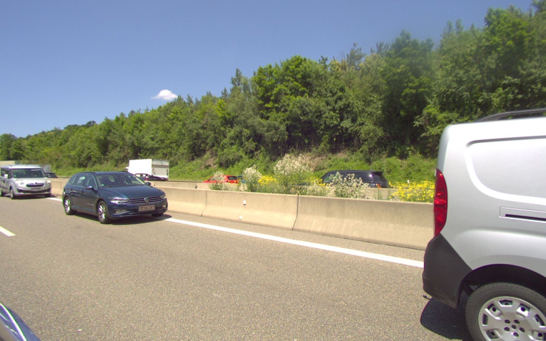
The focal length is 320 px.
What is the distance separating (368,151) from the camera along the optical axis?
1480 inches

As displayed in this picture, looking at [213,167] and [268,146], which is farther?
[213,167]

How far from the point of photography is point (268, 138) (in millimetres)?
43040

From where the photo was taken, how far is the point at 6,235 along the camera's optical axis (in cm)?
724

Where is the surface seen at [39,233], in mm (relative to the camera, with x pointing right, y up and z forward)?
(-5558, -1463, 7423)

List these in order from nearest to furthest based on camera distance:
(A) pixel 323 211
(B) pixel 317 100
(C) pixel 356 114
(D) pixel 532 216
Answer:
1. (D) pixel 532 216
2. (A) pixel 323 211
3. (C) pixel 356 114
4. (B) pixel 317 100

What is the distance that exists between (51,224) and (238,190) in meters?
5.55

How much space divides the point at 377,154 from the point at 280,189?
1171 inches

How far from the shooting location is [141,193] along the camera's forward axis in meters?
9.16

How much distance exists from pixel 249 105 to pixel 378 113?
2163cm

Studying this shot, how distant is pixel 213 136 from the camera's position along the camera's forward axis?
55.5 metres

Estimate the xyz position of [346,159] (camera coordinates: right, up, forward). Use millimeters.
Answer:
(8780, 1343, 38223)

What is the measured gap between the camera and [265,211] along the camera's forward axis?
825 cm

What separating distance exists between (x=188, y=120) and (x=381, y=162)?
4165cm

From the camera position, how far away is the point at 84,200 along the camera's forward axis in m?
9.40

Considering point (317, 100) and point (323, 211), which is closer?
point (323, 211)

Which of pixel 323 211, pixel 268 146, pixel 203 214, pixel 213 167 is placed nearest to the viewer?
pixel 323 211

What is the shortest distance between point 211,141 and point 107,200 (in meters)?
48.8

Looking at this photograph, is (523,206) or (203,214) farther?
(203,214)

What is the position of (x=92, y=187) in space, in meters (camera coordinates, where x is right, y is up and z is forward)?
(-5.32, -0.49, 9.22)

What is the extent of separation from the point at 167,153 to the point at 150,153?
5.97 meters

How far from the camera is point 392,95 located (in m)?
37.6

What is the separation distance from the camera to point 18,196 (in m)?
16.3
